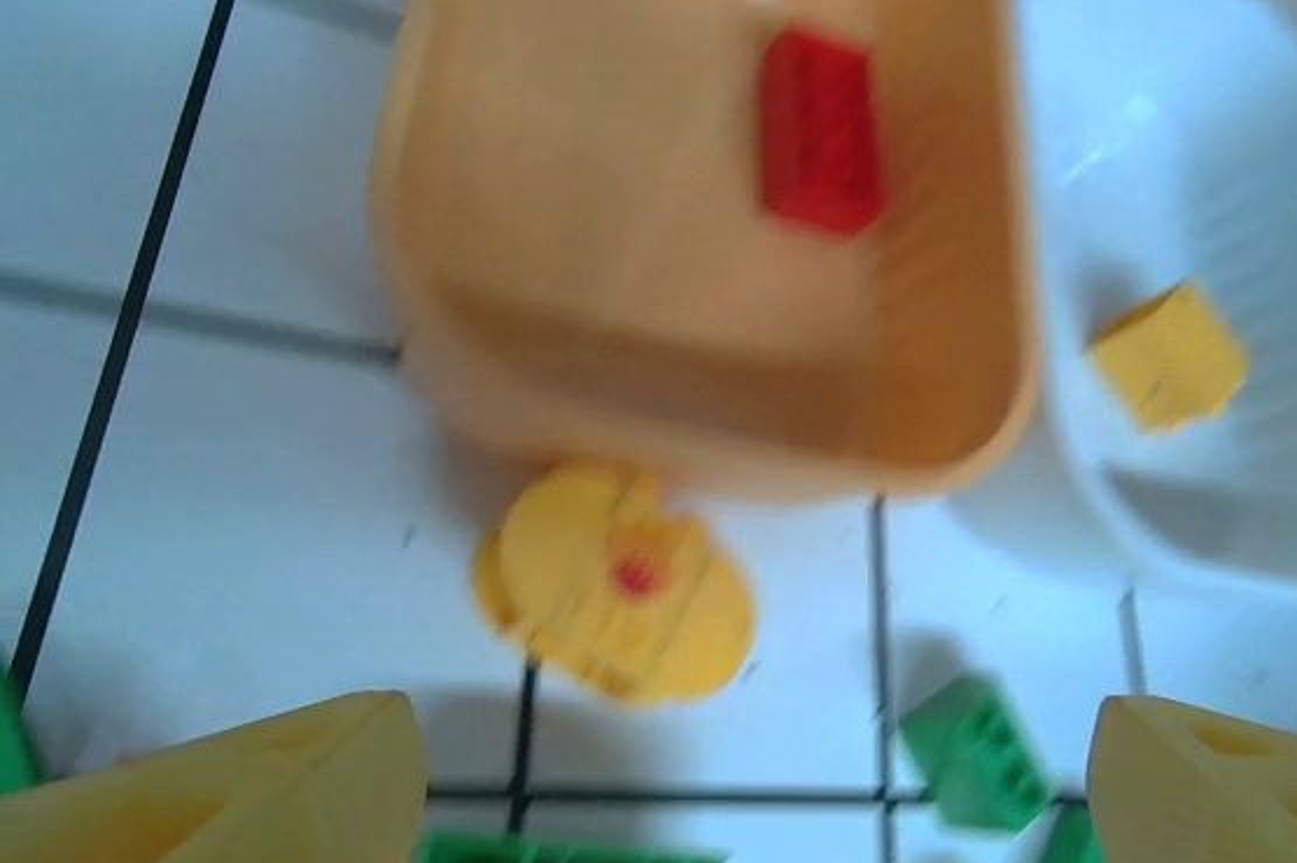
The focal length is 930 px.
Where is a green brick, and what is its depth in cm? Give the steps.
Position in the image: (966, 738)
Endpoints: (939, 693), (1012, 829)
Size in the image = √((1012 - 939)² + (829 - 693)²) = 154 px
Actual size ≈ 3.9 cm
Distance from the camera = focal length × actual size / size in the image = 930 × 3.9 / 154 = 23.6 cm
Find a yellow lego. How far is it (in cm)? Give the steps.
Position in the image: (1174, 362)
Endpoints: (1135, 308), (1212, 416)
Size in the image = √((1212 - 1135)² + (416 - 308)²) = 133 px
Actual size ≈ 4.6 cm
Distance from the camera = focal length × actual size / size in the image = 930 × 4.6 / 133 = 32.2 cm
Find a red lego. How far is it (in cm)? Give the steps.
Position in the image: (822, 164)
Endpoints: (818, 35), (823, 228)
Size in the image = √((823 - 818)² + (228 - 35)²) = 193 px
Actual size ≈ 6.3 cm
Distance from the camera = focal length × actual size / size in the image = 930 × 6.3 / 193 = 30.4 cm
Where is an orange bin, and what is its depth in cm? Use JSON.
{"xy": [603, 299], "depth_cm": 25.8}
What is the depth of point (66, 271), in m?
0.204
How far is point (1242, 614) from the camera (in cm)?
33.3
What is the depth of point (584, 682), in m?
0.219
